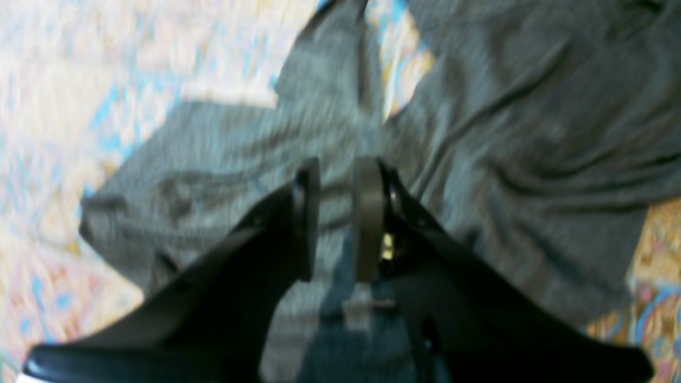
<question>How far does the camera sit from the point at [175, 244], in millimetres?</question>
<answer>214 mm</answer>
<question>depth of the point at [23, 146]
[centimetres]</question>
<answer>26.0 cm</answer>
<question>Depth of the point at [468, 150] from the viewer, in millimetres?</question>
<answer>221 mm</answer>
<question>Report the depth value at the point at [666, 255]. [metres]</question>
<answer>0.190 m</answer>
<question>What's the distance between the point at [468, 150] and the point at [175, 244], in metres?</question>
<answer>0.232 m</answer>
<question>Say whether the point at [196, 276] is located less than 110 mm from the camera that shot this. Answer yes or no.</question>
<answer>yes</answer>
